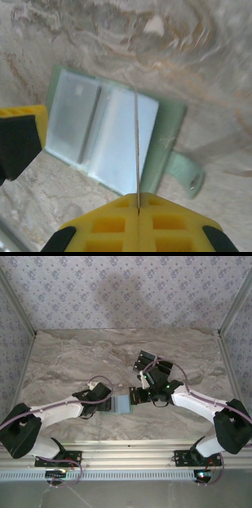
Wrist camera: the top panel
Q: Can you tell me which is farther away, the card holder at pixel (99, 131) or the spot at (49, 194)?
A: spot at (49, 194)
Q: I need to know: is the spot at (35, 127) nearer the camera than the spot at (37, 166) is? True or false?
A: true
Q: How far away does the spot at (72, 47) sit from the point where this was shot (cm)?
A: 24.0
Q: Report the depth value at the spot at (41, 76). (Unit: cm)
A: 26.4
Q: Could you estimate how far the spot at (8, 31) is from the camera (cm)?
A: 29.9
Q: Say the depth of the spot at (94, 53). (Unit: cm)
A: 22.4
